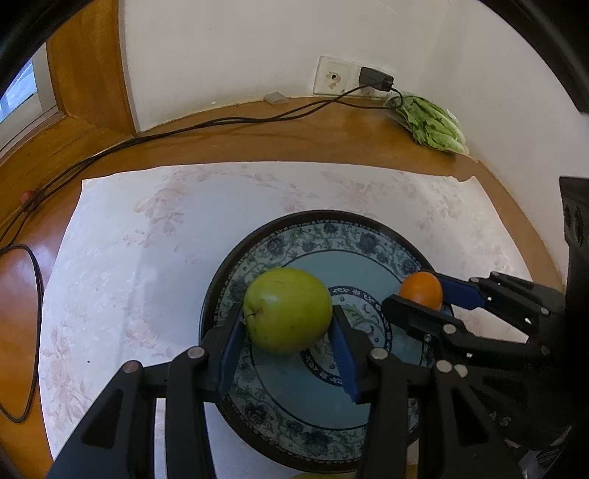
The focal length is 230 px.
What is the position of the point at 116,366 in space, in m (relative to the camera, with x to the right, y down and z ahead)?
(-0.108, 0.072, 0.099)

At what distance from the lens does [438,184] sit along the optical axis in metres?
0.258

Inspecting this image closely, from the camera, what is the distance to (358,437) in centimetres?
9.4

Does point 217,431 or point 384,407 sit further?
point 217,431

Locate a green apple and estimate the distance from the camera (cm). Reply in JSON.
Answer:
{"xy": [288, 310], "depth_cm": 9.3}

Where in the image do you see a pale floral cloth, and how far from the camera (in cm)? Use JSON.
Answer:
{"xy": [147, 239], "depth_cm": 15.1}

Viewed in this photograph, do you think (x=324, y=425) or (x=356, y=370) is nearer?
(x=356, y=370)

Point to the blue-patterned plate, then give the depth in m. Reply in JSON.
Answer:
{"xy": [294, 235], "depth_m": 0.159}

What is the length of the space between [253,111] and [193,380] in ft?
1.151

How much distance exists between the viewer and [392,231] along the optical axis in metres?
0.166

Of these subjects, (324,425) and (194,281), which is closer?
(324,425)

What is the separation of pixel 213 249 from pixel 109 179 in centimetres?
16.0

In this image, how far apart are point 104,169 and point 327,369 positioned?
0.312 meters

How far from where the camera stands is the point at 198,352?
0.244 feet

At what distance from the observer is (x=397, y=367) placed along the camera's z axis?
6.6 cm

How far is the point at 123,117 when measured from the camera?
20.0 centimetres

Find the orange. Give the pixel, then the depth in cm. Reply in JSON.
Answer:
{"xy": [421, 289], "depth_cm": 12.2}

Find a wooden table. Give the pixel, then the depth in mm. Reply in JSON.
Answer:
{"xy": [331, 132], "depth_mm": 292}

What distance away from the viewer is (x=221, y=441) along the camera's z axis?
91 mm

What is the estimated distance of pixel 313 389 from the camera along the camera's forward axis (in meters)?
0.113

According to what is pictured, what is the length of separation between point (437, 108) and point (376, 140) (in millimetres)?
229

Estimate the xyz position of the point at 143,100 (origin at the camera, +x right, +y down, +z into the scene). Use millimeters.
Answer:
(-194, -205, 208)
